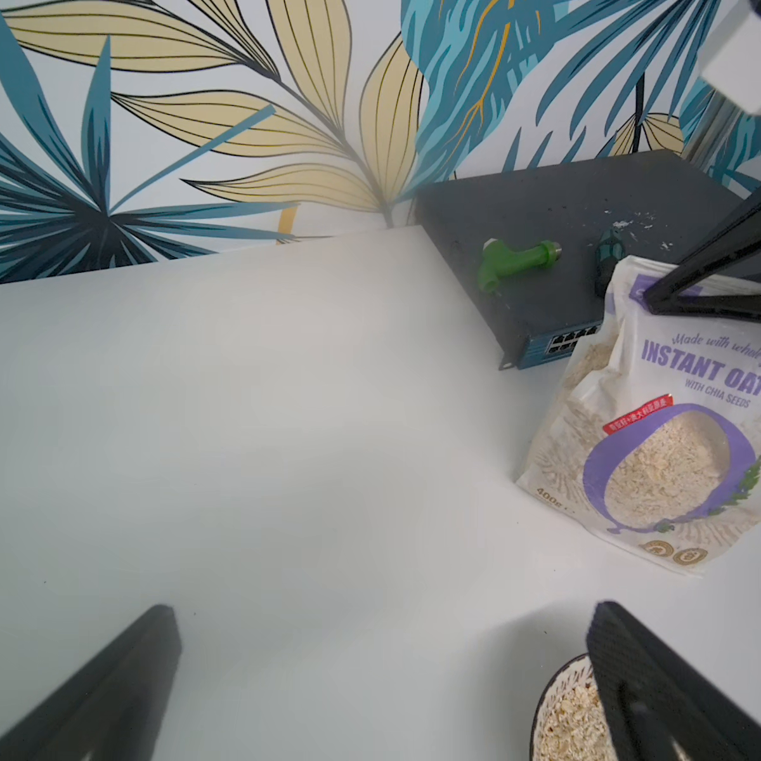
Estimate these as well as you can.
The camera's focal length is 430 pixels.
Is it a move to the right to line the TCP up with the bag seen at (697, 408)?
Options: Yes | No
Yes
what's the forward distance to the bag from the fingertips along the tool axis
Options: 6.1 inches | 3.7 inches
6.1 inches
